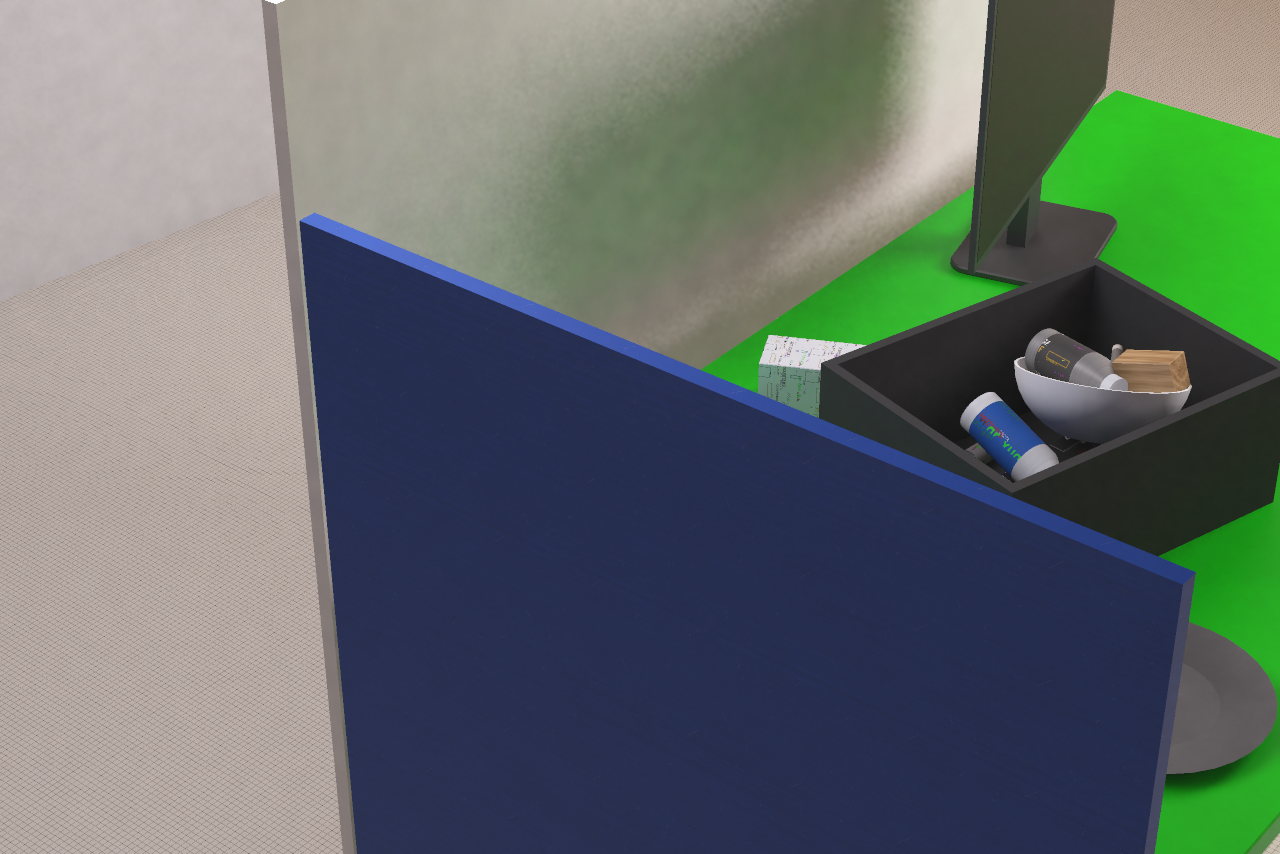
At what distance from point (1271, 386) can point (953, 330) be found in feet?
1.131

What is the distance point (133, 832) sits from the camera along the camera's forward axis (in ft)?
11.785

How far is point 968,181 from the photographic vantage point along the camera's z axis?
357.5 centimetres

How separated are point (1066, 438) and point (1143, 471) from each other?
0.538 ft

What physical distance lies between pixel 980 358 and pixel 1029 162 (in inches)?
15.53

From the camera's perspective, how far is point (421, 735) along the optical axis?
251.0cm

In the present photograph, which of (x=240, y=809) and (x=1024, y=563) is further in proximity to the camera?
(x=240, y=809)

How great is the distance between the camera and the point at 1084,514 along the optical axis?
2.462 meters

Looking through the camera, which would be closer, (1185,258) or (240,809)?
(1185,258)

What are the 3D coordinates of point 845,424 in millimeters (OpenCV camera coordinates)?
(218, -3, 2581)

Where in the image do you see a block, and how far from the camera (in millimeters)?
[1153, 370], 2578 millimeters

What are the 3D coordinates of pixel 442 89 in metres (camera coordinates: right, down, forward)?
(-0.208, -0.355, 2.558)

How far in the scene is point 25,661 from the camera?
3.935m

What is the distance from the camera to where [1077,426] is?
256.2 centimetres

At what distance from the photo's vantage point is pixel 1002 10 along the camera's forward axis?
2723mm

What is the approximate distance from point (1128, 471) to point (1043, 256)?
68.7cm

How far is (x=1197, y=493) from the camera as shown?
100.97 inches

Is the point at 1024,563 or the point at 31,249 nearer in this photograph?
the point at 1024,563
